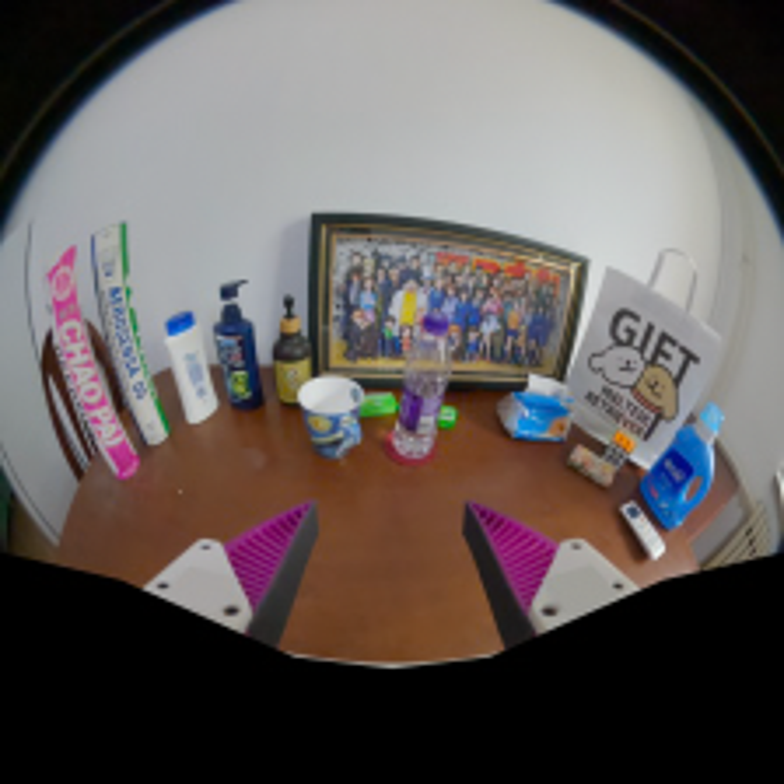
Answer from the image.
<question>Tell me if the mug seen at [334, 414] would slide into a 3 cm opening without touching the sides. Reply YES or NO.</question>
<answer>NO</answer>
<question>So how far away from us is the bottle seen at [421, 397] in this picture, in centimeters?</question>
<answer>That's 40.7 cm.</answer>
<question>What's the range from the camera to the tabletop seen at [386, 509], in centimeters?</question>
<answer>Approximately 40.1 cm.</answer>
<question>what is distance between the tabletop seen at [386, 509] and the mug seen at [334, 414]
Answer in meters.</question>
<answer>Looks like 0.149 m.</answer>
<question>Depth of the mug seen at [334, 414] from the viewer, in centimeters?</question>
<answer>About 39.4 cm.</answer>
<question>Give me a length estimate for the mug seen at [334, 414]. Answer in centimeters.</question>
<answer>Maybe 12.3 cm.</answer>
